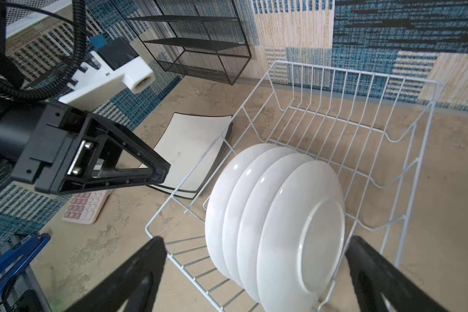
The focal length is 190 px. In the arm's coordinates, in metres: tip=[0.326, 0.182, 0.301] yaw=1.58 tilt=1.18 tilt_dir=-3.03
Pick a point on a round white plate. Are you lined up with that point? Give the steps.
Round white plate: pixel (268, 185)
Spot straight below the gripper: (289, 282)
Offset right in the image ≈ -0.010 m
Offset up in the image ≈ 0.087 m
Image right, in the arm's axes = (cos(yaw), sin(yaw)) = (cos(1.58), sin(1.58)) = (-0.009, 1.000)
Image up, in the arm's axes = (-sin(yaw), cos(yaw)) = (-1.000, -0.009)
Move = offset right × image right + offset up × image up = -0.010 × (-0.009, 1.000) + 0.087 × (-1.000, -0.009) = (-0.087, -0.011) m
Target = tip + move = (0.326, 0.182) + (-0.087, -0.011) = (0.239, 0.171) m
Distance to move = √((-0.087)² + (-0.011)²) = 0.088 m
Lined up (within 0.02 m)? 0.088 ≥ 0.02, so no
